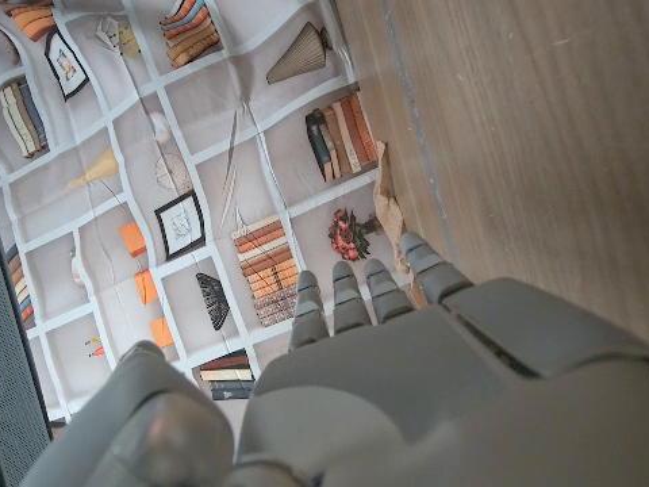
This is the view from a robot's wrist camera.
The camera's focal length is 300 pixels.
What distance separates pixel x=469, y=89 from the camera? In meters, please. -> 0.191 meters
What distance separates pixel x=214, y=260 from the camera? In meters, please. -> 0.590 meters
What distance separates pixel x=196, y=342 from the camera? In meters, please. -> 0.595 meters
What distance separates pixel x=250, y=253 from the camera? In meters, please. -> 0.585 meters
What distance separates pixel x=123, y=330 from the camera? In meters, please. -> 0.608 meters
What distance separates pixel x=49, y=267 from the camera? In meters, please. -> 0.624 meters
